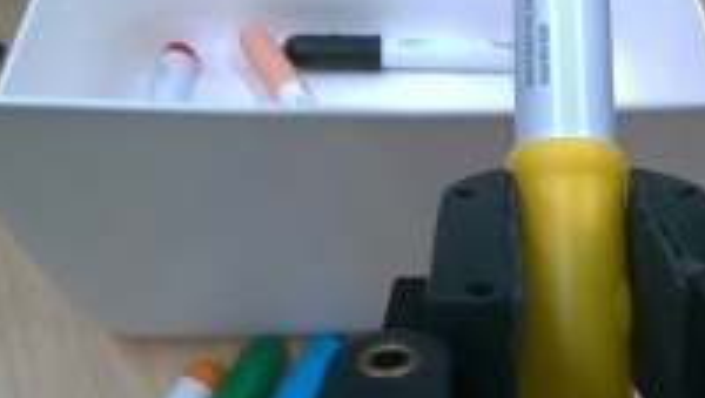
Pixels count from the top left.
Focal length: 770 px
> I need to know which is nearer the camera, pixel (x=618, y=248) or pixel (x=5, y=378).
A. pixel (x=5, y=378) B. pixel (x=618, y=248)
B
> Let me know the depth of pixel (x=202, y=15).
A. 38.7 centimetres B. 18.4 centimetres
A
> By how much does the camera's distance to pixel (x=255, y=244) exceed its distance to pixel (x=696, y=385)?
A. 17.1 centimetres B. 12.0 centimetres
A
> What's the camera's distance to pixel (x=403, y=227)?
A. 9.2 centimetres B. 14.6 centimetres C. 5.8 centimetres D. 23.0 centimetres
D
